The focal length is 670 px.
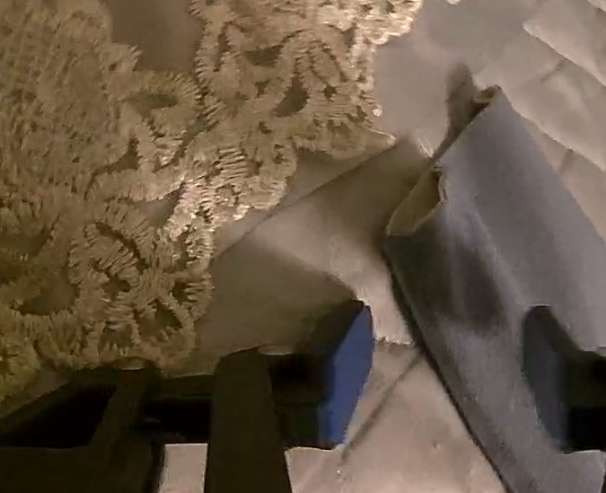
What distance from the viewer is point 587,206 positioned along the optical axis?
23.2cm

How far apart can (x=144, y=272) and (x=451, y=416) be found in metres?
0.091

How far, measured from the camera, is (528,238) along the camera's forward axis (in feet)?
0.639

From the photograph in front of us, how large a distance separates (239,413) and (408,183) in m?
0.107

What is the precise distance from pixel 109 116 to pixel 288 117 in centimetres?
4.9

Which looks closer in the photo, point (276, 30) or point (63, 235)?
point (63, 235)

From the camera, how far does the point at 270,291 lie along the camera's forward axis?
0.480ft

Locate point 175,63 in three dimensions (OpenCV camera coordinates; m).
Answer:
(-0.027, -0.036, 0.131)

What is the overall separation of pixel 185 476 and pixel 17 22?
8.4cm

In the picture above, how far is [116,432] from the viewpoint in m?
0.086

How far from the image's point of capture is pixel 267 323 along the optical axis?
144 millimetres

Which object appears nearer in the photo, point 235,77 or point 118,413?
point 118,413

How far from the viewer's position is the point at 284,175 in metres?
0.151

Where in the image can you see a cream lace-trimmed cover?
(136,66)

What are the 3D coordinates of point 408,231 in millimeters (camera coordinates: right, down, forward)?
(27, -4, 171)

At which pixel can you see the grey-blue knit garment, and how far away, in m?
(495, 245), 0.185 m

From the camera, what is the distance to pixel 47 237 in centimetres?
10.7

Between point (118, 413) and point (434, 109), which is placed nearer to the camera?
point (118, 413)

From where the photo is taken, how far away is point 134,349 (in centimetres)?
12.1
